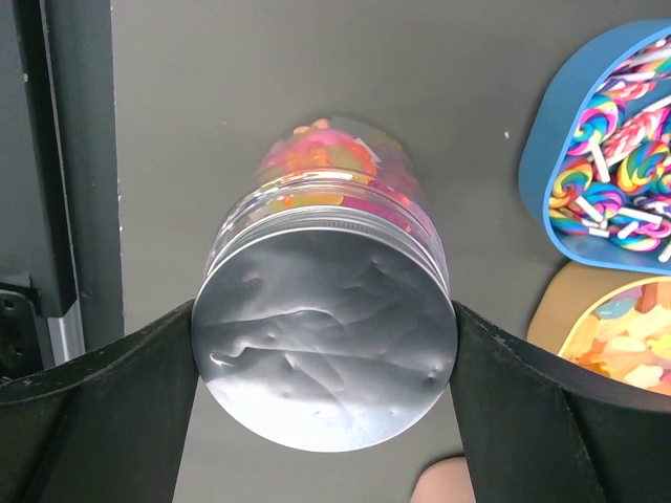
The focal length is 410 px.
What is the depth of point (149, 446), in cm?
9.6
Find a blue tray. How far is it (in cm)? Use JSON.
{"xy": [567, 96], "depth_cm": 16.8}
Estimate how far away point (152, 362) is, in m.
0.10
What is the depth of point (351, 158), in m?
0.15
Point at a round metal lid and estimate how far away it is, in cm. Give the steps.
Pixel: (325, 332)
Endpoints: (193, 340), (456, 340)
Size in the image = 456 - 193 = 263 px
Real size ≈ 7.8 cm
Distance = focal length * real size / size in the image = 410 * 7.8 / 263 = 12.2 cm
